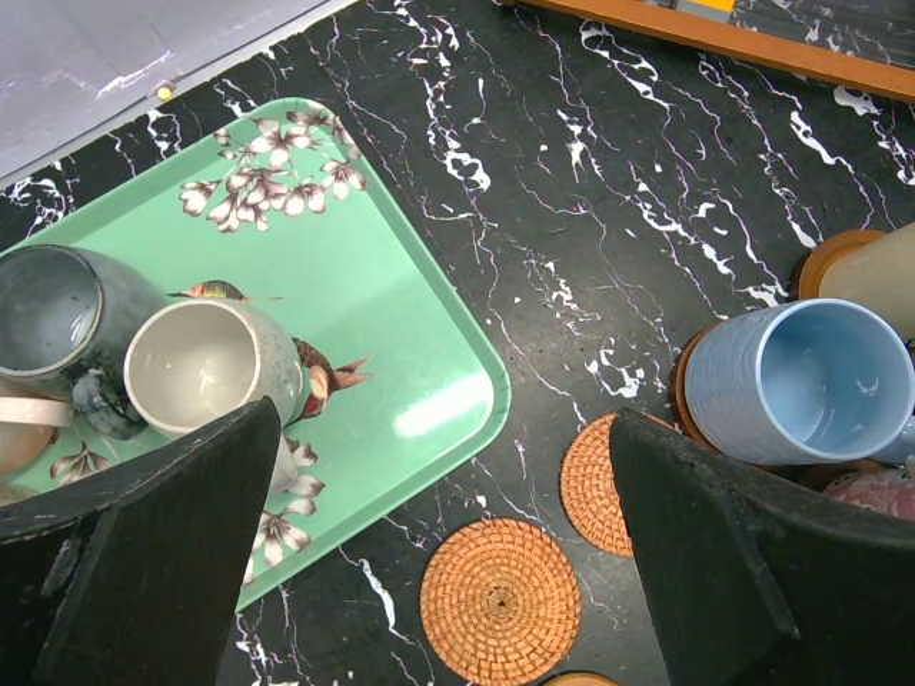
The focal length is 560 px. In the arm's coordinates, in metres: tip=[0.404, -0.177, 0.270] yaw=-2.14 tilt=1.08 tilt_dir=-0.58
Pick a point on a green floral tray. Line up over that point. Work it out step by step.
Green floral tray: at (431, 343)
Going straight down, the gripper lands at: (437, 449)
Gap right in the image ~ -0.005 m
Gap up in the image ~ 0.075 m
Image right, in the arm's axes = (cos(yaw), sin(yaw)) = (cos(-2.14), sin(-2.14)) = (-0.539, -0.842)
Image up, in the arm's axes = (-sin(yaw), cos(yaw)) = (0.842, -0.539)
Move = gap right * image right + gap up * image up = -0.005 * (-0.539, -0.842) + 0.075 * (0.842, -0.539) = (0.066, -0.036) m
New position = tip + move = (0.404, -0.177) + (0.066, -0.036) = (0.470, -0.213) m
Distance to move = sqrt(0.066**2 + (-0.036)**2) = 0.075 m
Lined up before moving (within 0.02 m)? 0.075 >= 0.02, so no
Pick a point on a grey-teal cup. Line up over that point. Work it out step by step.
Grey-teal cup: at (57, 323)
Going straight down, the gripper lands at: (437, 449)
Gap right in the image ~ -0.267 m
Gap up in the image ~ 0.085 m
Image right, in the arm's axes = (cos(yaw), sin(yaw)) = (cos(-2.14), sin(-2.14)) = (-0.539, -0.842)
Image up, in the arm's axes = (-sin(yaw), cos(yaw)) = (0.842, -0.539)
Move = gap right * image right + gap up * image up = -0.267 * (-0.539, -0.842) + 0.085 * (0.842, -0.539) = (0.215, 0.179) m
New position = tip + move = (0.404, -0.177) + (0.215, 0.179) = (0.619, 0.002) m
Distance to move = sqrt(0.215**2 + 0.179**2) = 0.280 m
Lined up before moving (within 0.02 m)? 0.280 >= 0.02, so no
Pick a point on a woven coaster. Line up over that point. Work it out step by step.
Woven coaster: at (501, 600)
Going straight down, the gripper lands at: (437, 449)
Gap right in the image ~ 0.043 m
Gap up in the image ~ -0.099 m
Image right, in the arm's axes = (cos(yaw), sin(yaw)) = (cos(-2.14), sin(-2.14)) = (-0.539, -0.842)
Image up, in the arm's axes = (-sin(yaw), cos(yaw)) = (0.842, -0.539)
Move = gap right * image right + gap up * image up = 0.043 * (-0.539, -0.842) + (-0.099) * (0.842, -0.539) = (-0.107, 0.017) m
New position = tip + move = (0.404, -0.177) + (-0.107, 0.017) = (0.297, -0.160) m
Distance to move = sqrt((-0.107)**2 + 0.017**2) = 0.108 m
Lined up before moving (within 0.02 m)? 0.108 >= 0.02, so no
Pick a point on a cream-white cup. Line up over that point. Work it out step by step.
Cream-white cup: at (200, 365)
Going straight down, the gripper lands at: (437, 449)
Gap right in the image ~ -0.166 m
Gap up in the image ~ 0.057 m
Image right, in the arm's axes = (cos(yaw), sin(yaw)) = (cos(-2.14), sin(-2.14)) = (-0.539, -0.842)
Image up, in the arm's axes = (-sin(yaw), cos(yaw)) = (0.842, -0.539)
Move = gap right * image right + gap up * image up = -0.166 * (-0.539, -0.842) + 0.057 * (0.842, -0.539) = (0.137, 0.109) m
New position = tip + move = (0.404, -0.177) + (0.137, 0.109) = (0.541, -0.068) m
Distance to move = sqrt(0.137**2 + 0.109**2) = 0.175 m
Lined up before moving (within 0.02 m)? 0.175 >= 0.02, so no
